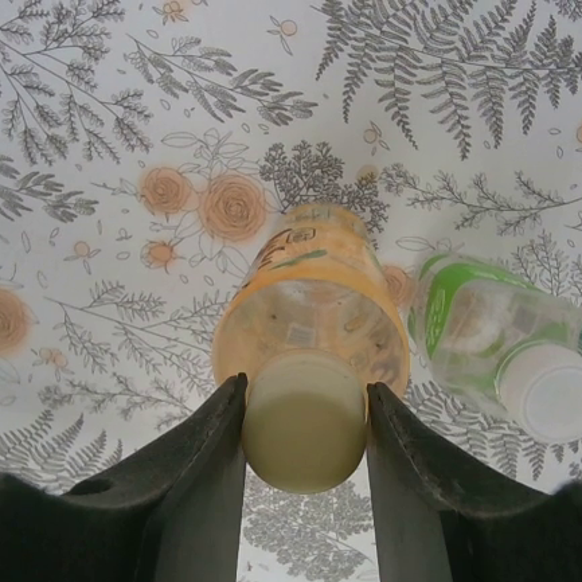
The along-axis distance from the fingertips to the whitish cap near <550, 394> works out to 1.4cm.
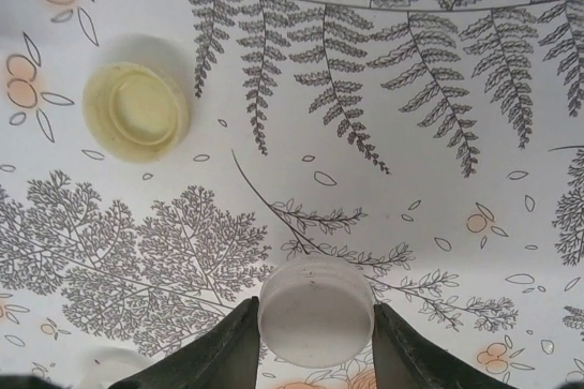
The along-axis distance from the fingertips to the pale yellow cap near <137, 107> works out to 4.5cm.
